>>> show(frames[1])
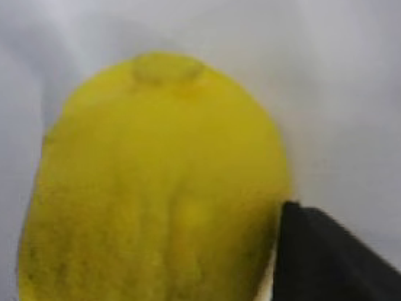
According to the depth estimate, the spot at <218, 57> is 0.139 m from the camera.
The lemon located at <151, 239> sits 0.108 m from the camera.
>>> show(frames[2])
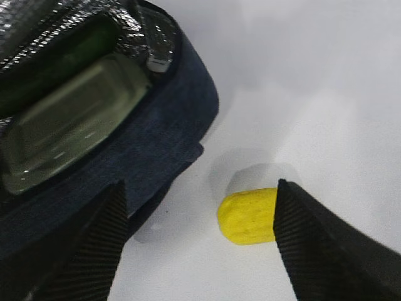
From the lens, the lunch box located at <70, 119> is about 0.253 m away.
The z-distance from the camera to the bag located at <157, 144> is 0.191 m.
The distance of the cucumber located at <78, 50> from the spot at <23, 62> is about 0.050 m.
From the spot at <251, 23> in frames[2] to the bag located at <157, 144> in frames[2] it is 0.208 m.
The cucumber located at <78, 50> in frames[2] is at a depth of 0.284 m.
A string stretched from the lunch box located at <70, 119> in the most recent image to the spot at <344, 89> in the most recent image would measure 0.249 m.
